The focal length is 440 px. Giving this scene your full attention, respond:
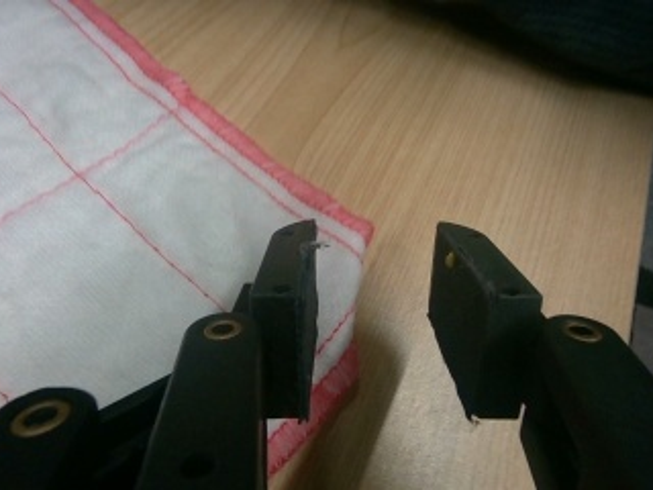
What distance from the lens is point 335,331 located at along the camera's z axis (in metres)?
0.12

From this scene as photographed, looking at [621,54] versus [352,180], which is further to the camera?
[621,54]

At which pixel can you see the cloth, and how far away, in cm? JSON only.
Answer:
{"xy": [56, 205], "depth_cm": 12.7}

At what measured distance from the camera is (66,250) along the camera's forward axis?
0.12 metres

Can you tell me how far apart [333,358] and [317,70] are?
107 millimetres

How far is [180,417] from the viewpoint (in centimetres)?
5.3

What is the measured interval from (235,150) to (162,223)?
0.111ft

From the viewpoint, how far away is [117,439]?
0.203ft

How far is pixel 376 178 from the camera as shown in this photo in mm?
146

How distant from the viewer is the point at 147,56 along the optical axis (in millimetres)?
158

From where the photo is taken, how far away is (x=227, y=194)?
136mm

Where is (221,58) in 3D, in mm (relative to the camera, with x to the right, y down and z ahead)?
(-38, -68, 163)

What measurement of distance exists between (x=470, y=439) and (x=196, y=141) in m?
0.12

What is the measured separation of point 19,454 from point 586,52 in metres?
0.21

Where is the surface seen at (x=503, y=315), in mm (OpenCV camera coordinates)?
(28, 11, 70)

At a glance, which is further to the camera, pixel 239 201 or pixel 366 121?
pixel 366 121

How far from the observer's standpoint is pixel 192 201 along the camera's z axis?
5.25 inches

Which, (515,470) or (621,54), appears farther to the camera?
(621,54)
